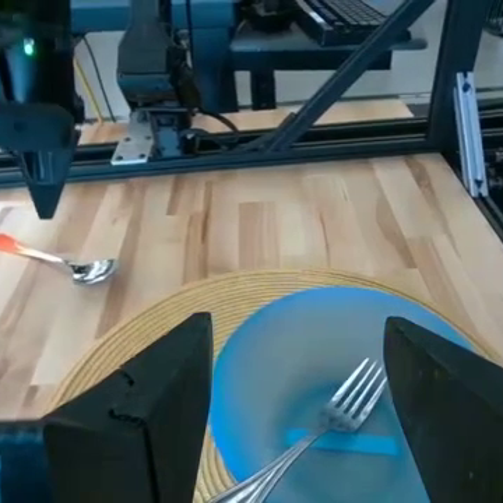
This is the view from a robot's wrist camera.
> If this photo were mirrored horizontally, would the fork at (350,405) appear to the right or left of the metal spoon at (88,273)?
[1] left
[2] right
1
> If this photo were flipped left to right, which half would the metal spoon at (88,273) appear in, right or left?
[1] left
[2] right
2
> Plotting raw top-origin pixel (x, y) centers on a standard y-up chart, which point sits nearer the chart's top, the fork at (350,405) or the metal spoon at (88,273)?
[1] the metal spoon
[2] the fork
2
